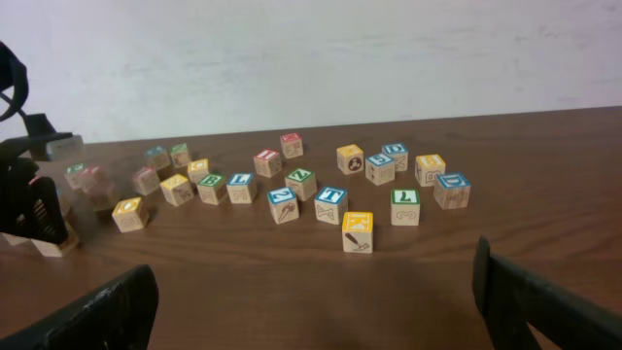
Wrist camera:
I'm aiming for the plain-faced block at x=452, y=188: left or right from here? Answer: right
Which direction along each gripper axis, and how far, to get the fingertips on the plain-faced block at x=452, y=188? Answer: right by 16.1 centimetres / down by 9.0 centimetres / forward by 24.3 centimetres
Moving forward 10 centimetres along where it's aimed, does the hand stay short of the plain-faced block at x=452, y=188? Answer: yes
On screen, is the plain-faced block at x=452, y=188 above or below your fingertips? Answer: above
